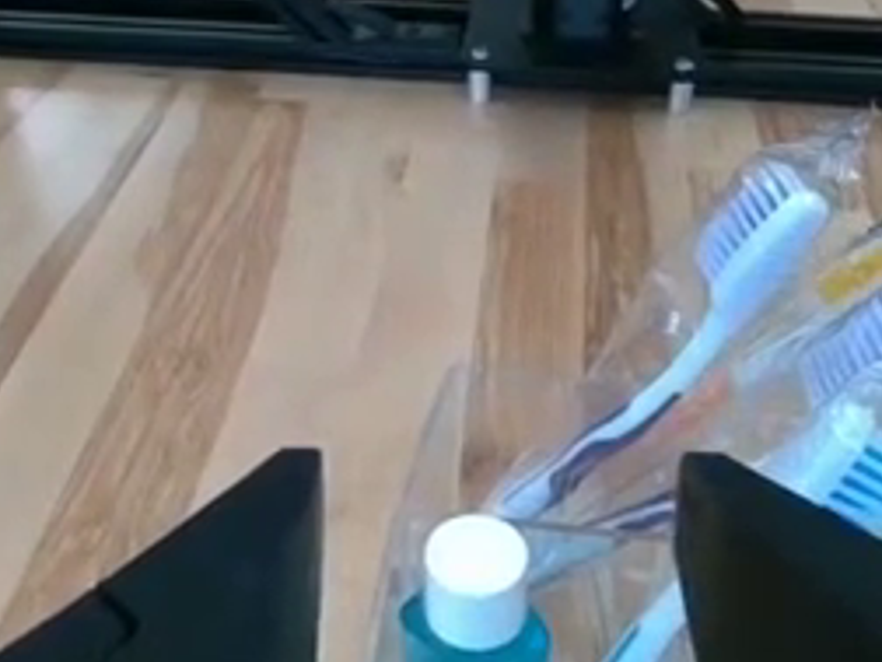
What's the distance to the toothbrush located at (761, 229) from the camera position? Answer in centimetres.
21.2
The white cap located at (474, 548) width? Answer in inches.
0.8
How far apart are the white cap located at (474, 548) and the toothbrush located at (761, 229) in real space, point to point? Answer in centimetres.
9.1
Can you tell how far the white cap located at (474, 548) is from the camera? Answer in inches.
9.7
